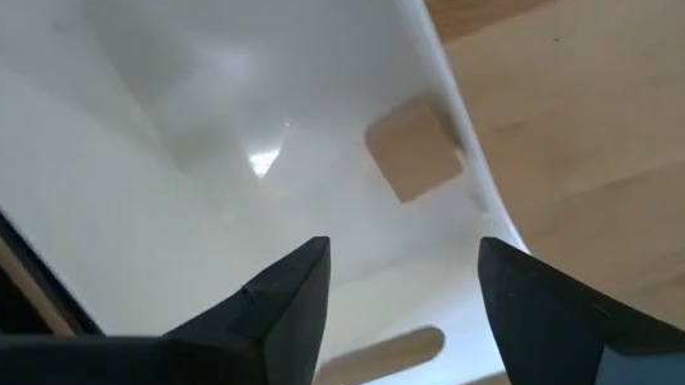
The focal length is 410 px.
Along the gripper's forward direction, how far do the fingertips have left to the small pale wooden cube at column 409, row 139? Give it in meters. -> About 0.066 m.
